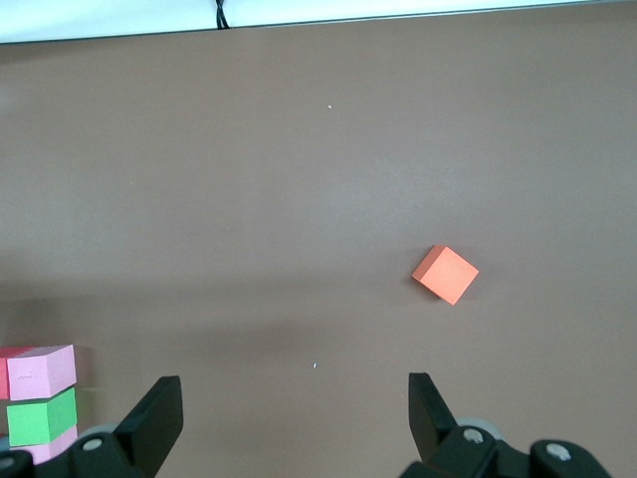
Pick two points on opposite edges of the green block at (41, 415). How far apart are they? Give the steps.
True span ≈ 6.5 cm
Edge pixels: (37, 399), (49, 443)
Span in the image = sqrt((49 - 37)^2 + (443 - 399)^2) = 46 px
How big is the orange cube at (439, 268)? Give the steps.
True span ≈ 7.0 cm
Edge pixels: (425, 258), (465, 288)
Span in the image = sqrt((465 - 425)^2 + (288 - 258)^2) = 50 px
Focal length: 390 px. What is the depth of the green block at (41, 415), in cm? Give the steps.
Distance = focal length * true span / span in the image = 390 * 6.5 / 46 = 55.1 cm
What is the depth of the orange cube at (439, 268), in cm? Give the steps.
Distance = focal length * true span / span in the image = 390 * 7.0 / 50 = 54.6 cm
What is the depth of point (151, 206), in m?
0.612
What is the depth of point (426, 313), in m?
0.603
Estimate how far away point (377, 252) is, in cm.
60.4
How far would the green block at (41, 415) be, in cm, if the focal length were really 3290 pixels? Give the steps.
Distance = focal length * true span / span in the image = 3290 * 6.5 / 46 = 464.9 cm
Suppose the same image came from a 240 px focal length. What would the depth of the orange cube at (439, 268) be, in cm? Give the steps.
Distance = focal length * true span / span in the image = 240 * 7.0 / 50 = 33.6 cm
